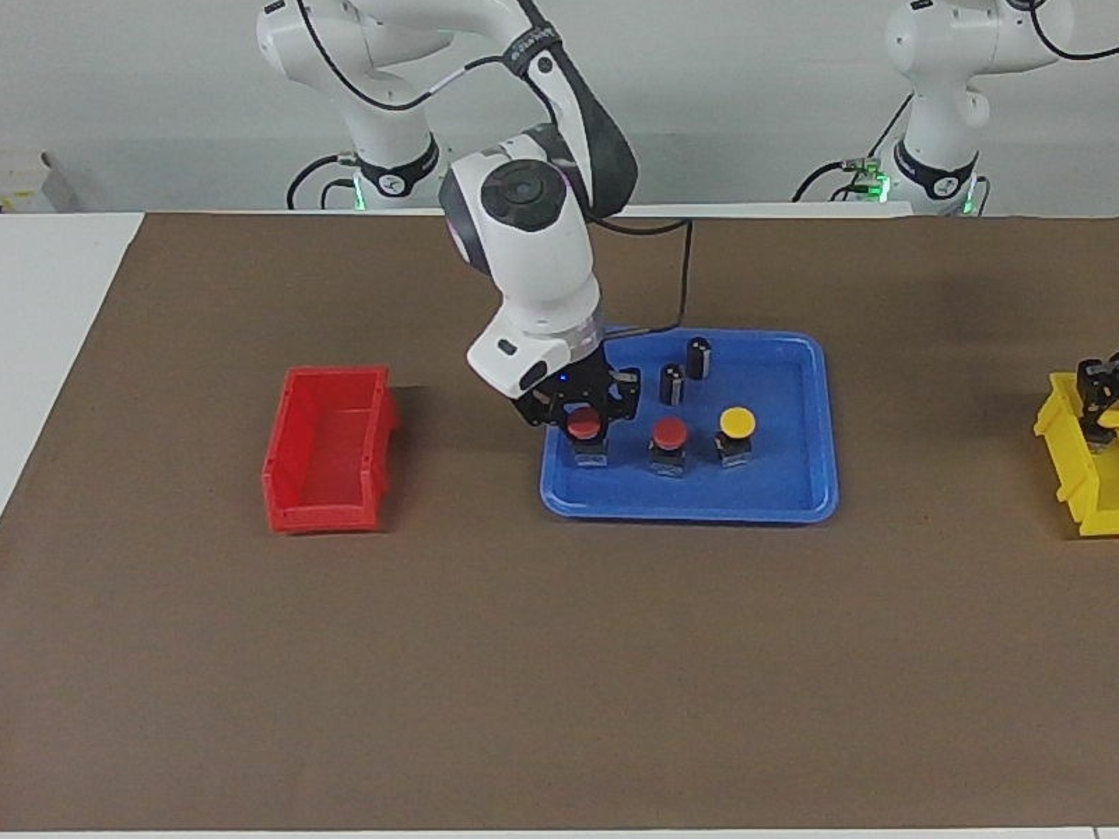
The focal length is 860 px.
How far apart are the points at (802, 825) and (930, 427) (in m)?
0.480
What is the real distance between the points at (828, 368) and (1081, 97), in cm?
119.4
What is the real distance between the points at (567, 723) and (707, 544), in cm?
23.7
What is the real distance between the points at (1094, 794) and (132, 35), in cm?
196.9
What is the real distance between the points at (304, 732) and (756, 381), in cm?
62.5
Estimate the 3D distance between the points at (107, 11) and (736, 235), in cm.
130.4
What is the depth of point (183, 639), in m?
0.880
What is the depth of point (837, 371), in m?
1.089
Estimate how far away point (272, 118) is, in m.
1.820
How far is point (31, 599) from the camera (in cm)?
89.8
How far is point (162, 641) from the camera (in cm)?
87.7
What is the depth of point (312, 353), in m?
1.088
